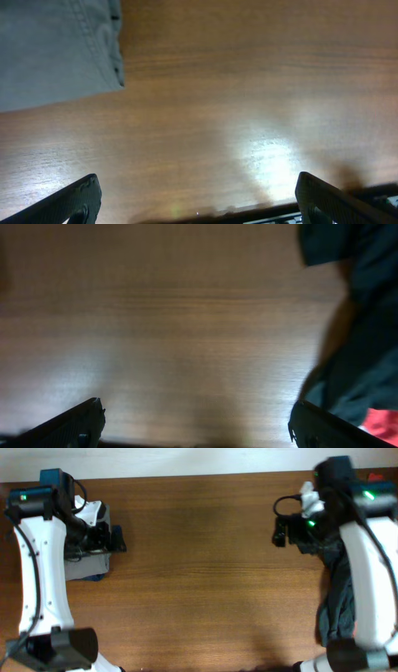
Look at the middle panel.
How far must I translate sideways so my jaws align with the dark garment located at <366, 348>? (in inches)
Right: 10.1in

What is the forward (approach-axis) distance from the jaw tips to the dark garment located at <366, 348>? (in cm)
19.8cm

